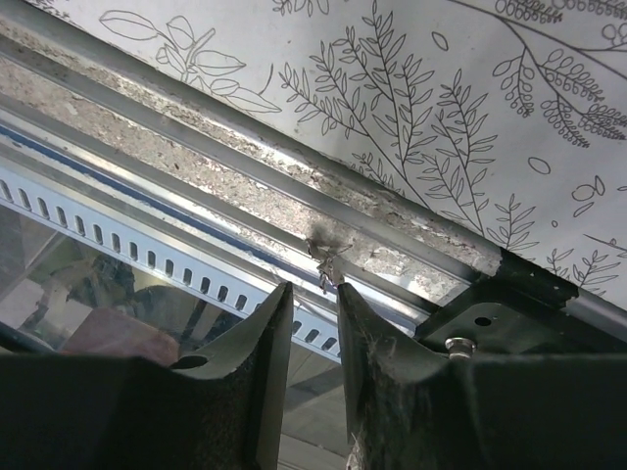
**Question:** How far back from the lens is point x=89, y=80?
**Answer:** roughly 14.2 centimetres

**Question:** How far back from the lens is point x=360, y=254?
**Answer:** roughly 16.4 centimetres

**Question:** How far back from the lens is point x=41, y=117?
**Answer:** roughly 16.4 centimetres

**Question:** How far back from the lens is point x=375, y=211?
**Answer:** roughly 14.4 centimetres

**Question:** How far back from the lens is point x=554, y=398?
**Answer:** roughly 3.1 centimetres

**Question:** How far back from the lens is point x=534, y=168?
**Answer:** roughly 11.4 centimetres

